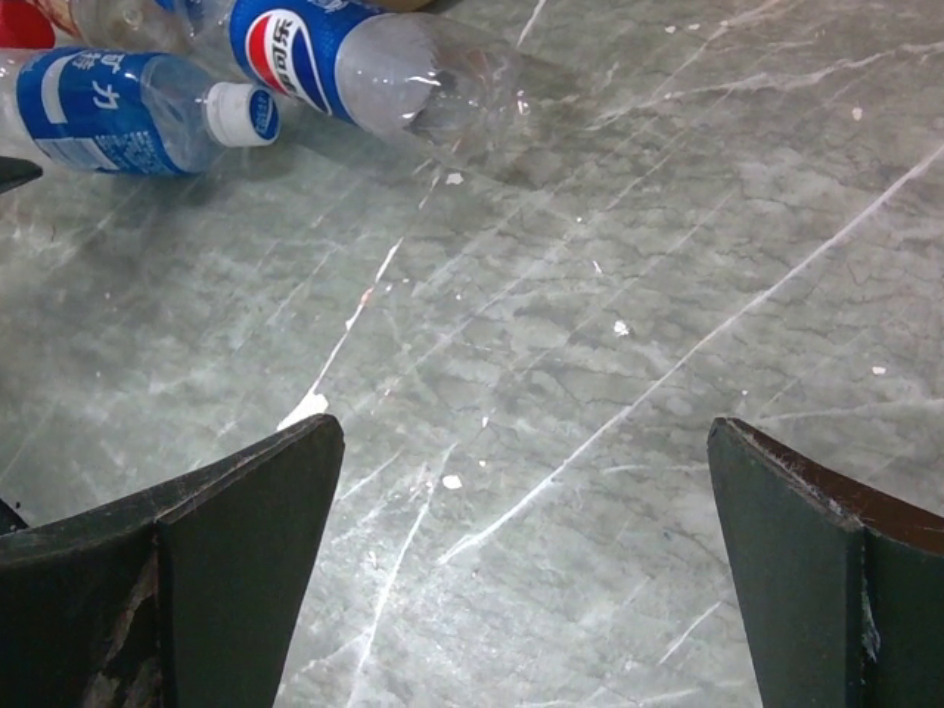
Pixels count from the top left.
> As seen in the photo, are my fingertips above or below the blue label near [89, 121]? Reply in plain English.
The fingertips appear below the blue label near [89, 121] in the photo.
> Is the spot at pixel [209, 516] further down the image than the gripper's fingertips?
Yes.
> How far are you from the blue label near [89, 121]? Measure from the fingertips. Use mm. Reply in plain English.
The blue label near [89, 121] is 303 millimetres away.
